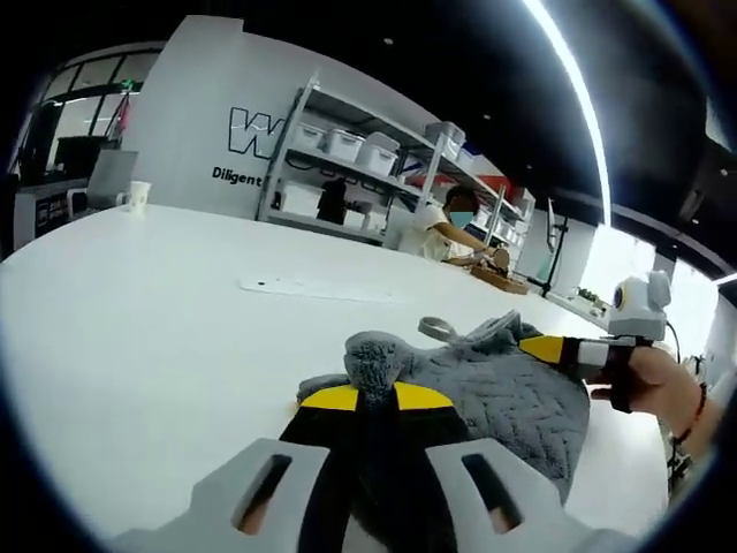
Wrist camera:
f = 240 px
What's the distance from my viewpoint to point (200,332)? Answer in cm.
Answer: 14.2 cm.
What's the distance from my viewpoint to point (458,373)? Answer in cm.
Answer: 16.0 cm.
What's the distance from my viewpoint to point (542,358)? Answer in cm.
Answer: 18.4 cm.
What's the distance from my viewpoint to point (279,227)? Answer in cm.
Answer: 56.1 cm.
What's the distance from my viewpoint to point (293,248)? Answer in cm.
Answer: 43.8 cm.
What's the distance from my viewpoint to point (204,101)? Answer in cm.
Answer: 109.3 cm.
